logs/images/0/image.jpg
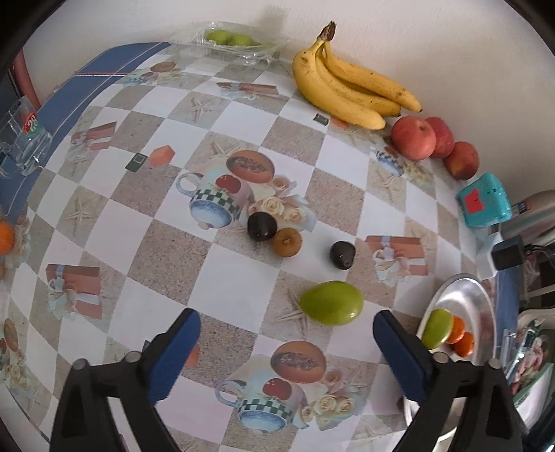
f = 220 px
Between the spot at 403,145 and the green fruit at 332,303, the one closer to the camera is the green fruit at 332,303.
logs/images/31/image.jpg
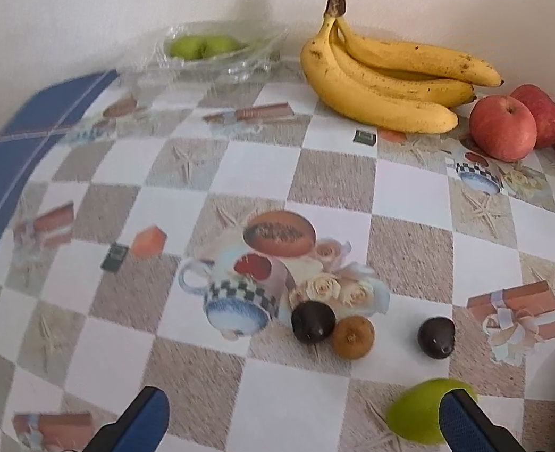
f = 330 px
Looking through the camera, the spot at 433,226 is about 235 millimeters away.
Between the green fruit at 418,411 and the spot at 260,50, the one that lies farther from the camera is the spot at 260,50.
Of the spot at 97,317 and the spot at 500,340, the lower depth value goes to the spot at 500,340.
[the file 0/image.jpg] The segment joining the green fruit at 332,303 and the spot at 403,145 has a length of 260 millimeters.
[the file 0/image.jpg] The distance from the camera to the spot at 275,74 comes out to 315 millimeters.
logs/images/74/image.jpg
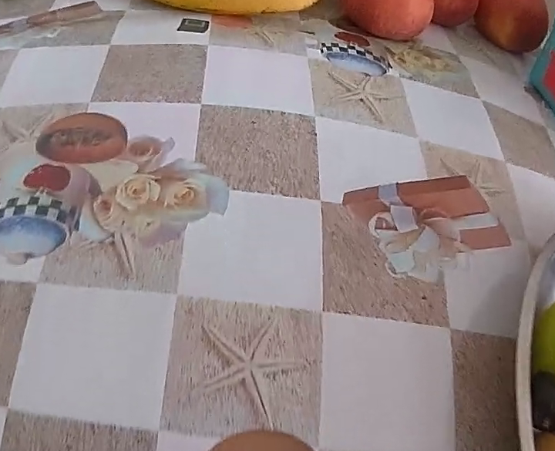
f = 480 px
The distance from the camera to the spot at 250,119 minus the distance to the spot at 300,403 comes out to 84 millimeters.
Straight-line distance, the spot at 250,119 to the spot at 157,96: 57 millimeters.
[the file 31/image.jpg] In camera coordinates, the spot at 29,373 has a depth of 190 millimeters.
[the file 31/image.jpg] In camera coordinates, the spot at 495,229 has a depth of 232 millimeters.
